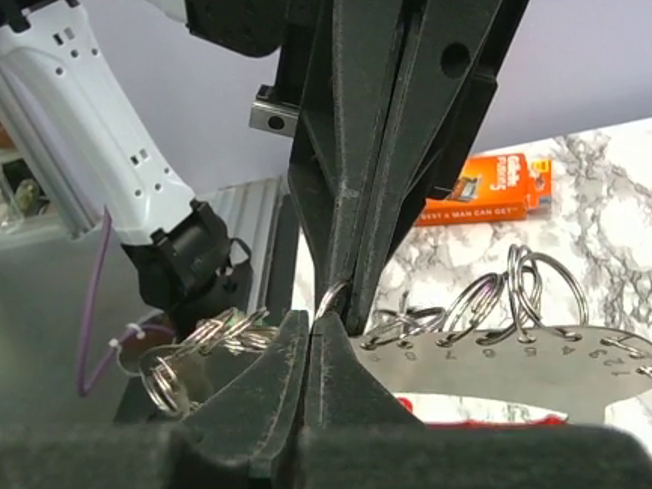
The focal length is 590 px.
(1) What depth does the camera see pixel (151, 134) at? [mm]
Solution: about 817mm
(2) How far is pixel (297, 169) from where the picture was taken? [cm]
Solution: about 20.8cm
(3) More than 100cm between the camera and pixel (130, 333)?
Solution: no
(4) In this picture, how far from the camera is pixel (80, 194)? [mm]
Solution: about 831mm
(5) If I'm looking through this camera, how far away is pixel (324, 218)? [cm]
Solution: about 18.6cm
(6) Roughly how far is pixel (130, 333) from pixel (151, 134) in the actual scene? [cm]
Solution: about 29.9cm
